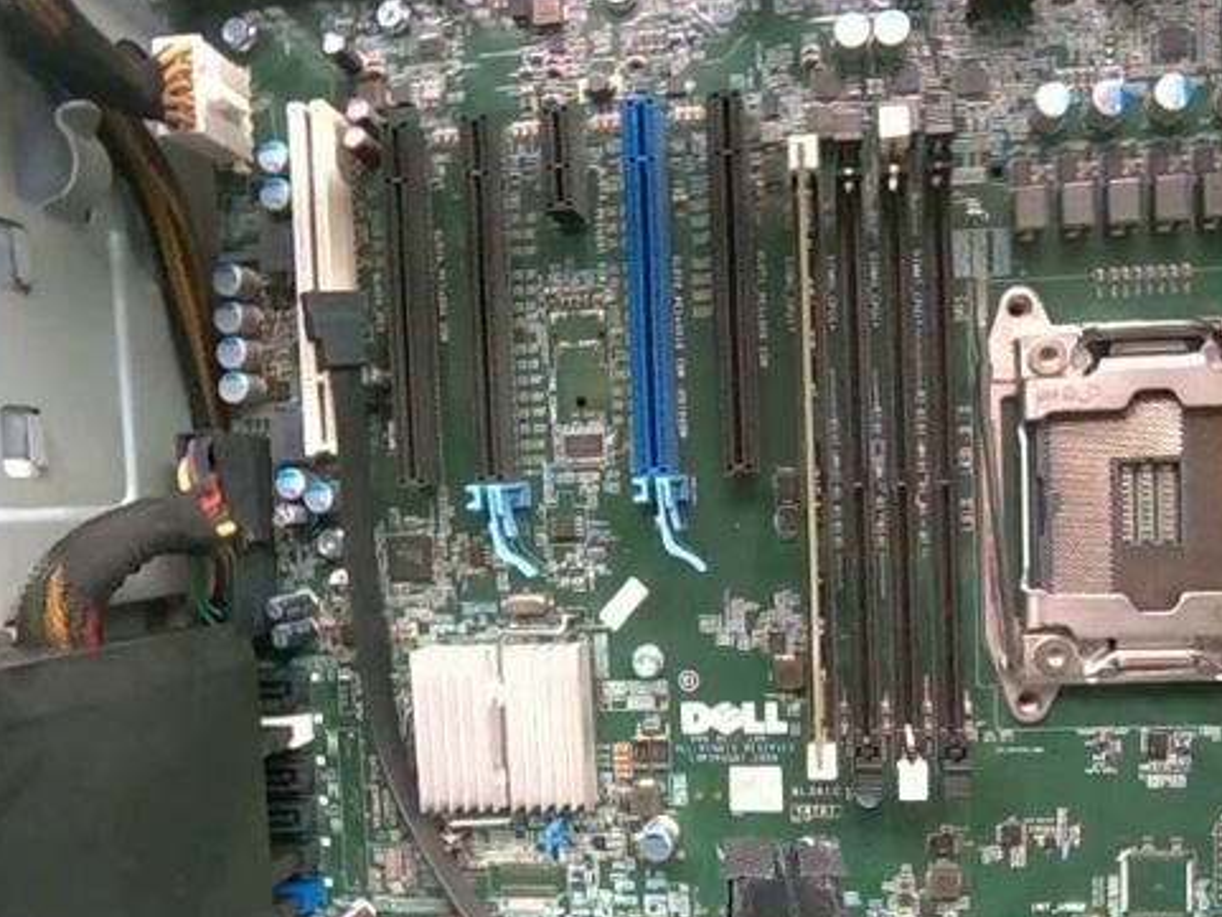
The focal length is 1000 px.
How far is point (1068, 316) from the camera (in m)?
0.237
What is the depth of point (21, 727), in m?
0.173
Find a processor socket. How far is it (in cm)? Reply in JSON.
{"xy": [1152, 455], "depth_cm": 23.3}
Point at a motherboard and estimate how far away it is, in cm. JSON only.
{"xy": [898, 476], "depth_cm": 24.1}
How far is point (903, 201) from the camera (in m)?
0.237
